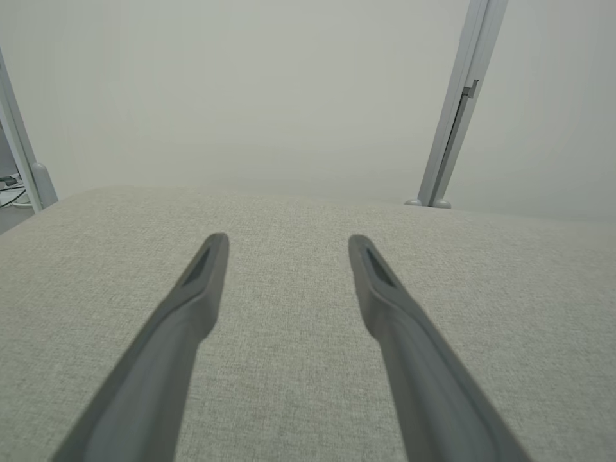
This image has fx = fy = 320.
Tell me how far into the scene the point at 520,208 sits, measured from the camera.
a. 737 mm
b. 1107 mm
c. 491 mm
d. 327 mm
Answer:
a
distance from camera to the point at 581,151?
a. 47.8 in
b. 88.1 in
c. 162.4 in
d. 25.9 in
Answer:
d
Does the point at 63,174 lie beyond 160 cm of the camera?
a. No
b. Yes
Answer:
a
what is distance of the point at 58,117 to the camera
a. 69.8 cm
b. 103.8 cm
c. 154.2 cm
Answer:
a
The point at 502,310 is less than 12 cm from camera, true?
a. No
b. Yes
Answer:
a
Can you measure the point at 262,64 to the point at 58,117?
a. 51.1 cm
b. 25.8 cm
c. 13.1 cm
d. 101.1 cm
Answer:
a
